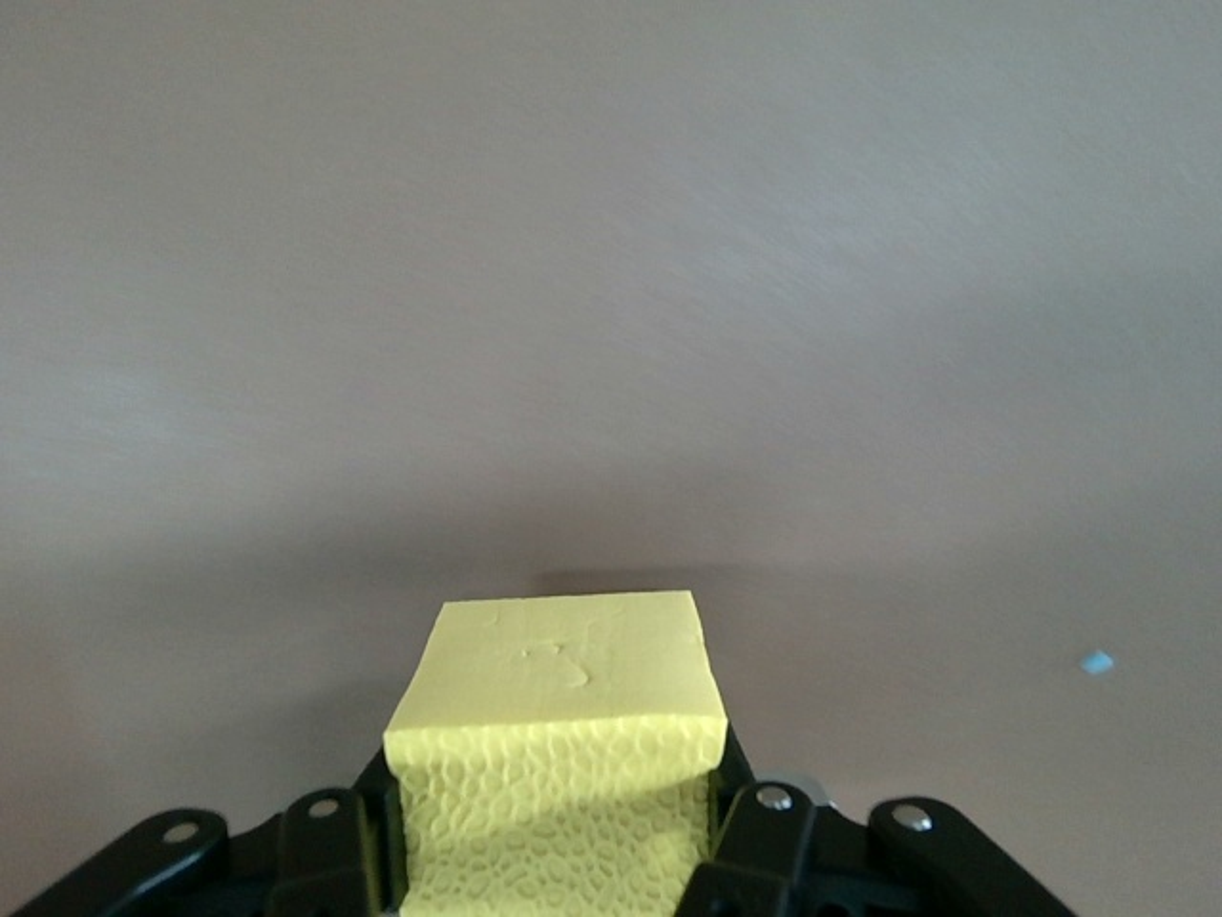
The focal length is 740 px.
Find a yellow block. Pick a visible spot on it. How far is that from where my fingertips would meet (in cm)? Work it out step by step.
Where the fingertips would meet: pixel (566, 730), depth ≈ 16.4 cm
Yellow block: pixel (558, 726), depth ≈ 12.5 cm
Ahead = object depth − fingertip depth = 12.5 − 16.4 = -3.9 cm
Right of the fingertips ≈ 0.1 cm
Down from the fingertips ≈ -1.5 cm
Distance = √(ahead² + right² + down²) = √((-3.9)² + 0.1² + (-1.5)²) = 4.2 cm
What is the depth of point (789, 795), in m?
0.11
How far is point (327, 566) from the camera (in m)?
0.21
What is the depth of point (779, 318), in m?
0.20
